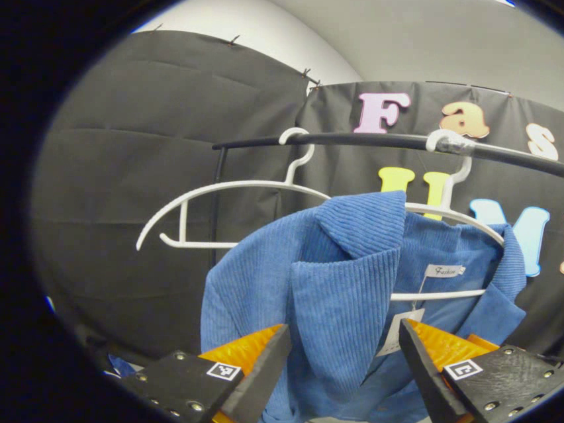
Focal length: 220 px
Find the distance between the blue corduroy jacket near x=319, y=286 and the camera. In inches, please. From the lens, the blue corduroy jacket near x=319, y=286 is about 5.2 in away.
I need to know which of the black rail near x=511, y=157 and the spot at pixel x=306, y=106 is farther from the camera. Out of the black rail near x=511, y=157 and the spot at pixel x=306, y=106, the one further from the camera is the spot at pixel x=306, y=106.
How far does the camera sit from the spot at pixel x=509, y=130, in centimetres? The camera sees the spot at pixel x=509, y=130 at a depth of 42.2 cm.
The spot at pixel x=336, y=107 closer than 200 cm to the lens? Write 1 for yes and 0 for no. 1
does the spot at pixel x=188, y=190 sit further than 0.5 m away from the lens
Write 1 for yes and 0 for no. 1
